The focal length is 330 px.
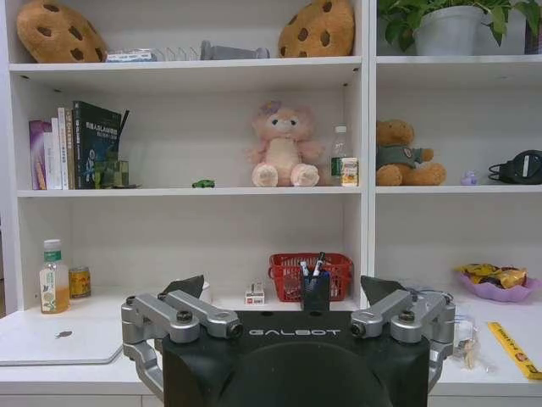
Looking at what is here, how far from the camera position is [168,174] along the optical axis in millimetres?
1155

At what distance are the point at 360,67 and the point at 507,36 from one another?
1.851 ft

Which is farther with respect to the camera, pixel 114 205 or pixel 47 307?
pixel 114 205

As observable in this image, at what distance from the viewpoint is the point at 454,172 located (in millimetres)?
1128

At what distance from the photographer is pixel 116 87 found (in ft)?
3.50

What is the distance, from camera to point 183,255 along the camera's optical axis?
3.842 feet

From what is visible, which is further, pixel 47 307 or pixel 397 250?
pixel 397 250

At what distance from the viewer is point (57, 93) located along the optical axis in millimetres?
1099

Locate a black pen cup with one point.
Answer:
(315,291)

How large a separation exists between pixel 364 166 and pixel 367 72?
0.25 meters

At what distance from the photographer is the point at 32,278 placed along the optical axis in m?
0.98

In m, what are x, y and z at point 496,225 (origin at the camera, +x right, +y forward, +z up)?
(0.791, 1.137, -0.068)

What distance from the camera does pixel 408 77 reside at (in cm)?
98.8

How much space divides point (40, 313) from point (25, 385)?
0.38 meters

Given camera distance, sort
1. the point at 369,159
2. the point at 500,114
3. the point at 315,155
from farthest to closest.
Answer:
1. the point at 500,114
2. the point at 315,155
3. the point at 369,159

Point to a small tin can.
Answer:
(80, 282)

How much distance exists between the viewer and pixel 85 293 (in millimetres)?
1052

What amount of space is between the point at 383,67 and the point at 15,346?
111.8cm

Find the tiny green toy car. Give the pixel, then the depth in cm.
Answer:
(201,183), 99.1 cm

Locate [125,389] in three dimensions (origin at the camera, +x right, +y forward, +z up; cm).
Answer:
(-25.7, 60.0, -33.4)
